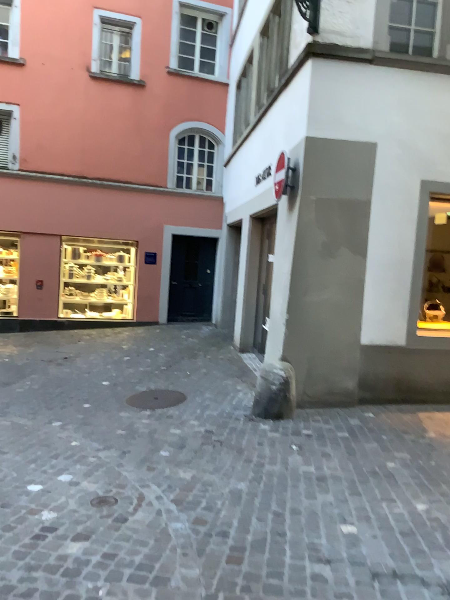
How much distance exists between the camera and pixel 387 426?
475 centimetres

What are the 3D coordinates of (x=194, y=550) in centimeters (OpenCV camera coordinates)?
(-15, 133, 259)

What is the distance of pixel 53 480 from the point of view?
3367 mm

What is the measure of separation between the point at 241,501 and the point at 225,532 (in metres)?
0.38

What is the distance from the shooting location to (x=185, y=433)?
4441 mm

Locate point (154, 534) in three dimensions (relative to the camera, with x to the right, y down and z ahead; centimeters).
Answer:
(-38, 131, 272)

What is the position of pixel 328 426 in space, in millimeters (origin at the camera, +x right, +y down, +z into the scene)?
(980, 1254, 4715)

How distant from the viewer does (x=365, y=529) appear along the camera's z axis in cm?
284

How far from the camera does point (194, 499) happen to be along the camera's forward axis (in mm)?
3174

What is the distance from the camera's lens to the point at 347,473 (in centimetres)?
362

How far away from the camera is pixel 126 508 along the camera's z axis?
3.00 meters

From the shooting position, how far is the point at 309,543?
2.68 m

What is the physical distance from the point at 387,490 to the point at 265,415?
5.58 feet

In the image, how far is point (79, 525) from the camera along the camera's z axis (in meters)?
2.77
